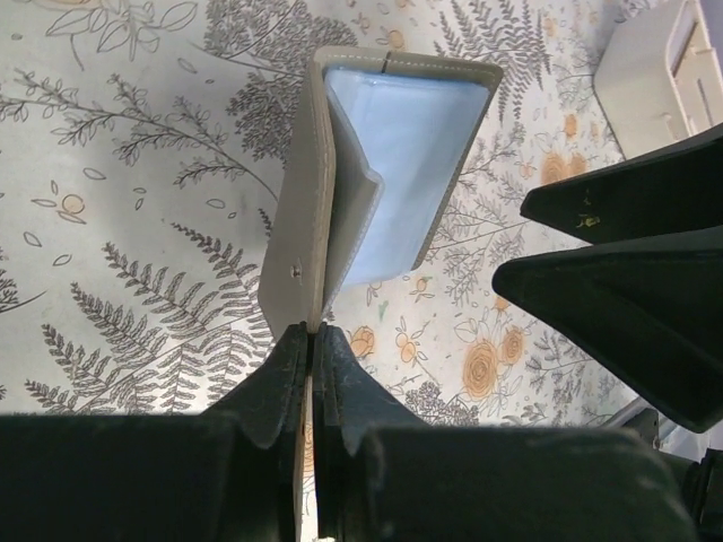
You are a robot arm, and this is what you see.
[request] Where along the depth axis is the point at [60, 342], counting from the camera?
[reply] 0.171 m.
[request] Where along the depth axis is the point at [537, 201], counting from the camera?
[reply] 0.230 m.
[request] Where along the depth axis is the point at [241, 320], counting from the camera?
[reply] 0.222 m.
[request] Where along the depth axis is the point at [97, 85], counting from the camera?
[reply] 0.179 m.
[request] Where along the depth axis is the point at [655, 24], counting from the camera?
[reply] 0.430 m.
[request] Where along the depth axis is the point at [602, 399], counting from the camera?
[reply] 0.484 m.
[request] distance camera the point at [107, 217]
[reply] 0.182 m.
